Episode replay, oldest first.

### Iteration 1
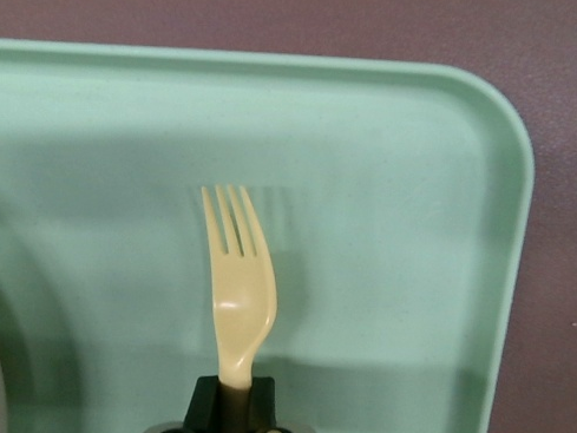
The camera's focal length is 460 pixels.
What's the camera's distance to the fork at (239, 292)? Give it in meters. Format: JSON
{"result_m": 0.142}
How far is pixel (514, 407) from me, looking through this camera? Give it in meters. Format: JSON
{"result_m": 0.162}
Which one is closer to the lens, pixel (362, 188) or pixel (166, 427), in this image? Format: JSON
{"result": "pixel (166, 427)"}

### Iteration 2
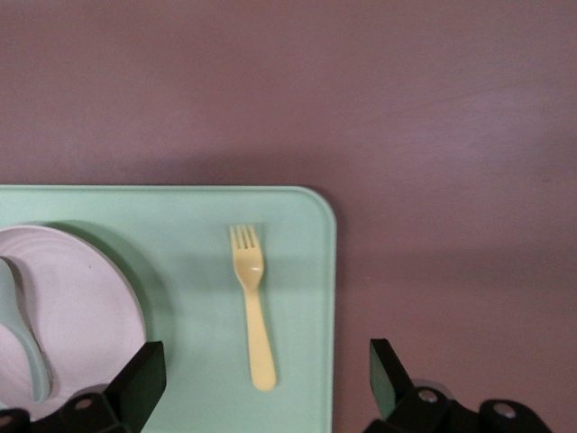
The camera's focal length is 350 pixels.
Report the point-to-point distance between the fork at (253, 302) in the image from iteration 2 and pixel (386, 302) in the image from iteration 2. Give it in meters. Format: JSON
{"result_m": 0.114}
